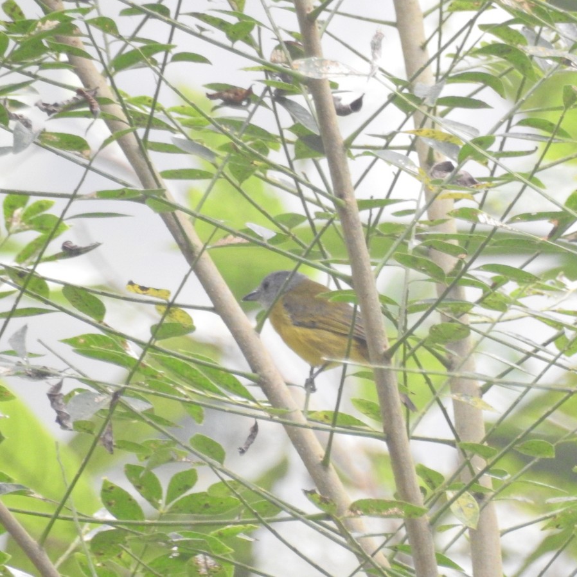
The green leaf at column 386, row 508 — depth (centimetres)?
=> 100.2 centimetres
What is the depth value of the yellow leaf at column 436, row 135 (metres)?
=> 1.002 metres
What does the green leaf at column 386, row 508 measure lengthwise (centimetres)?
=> 5.3 centimetres
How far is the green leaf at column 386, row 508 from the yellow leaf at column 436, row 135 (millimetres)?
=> 259 millimetres
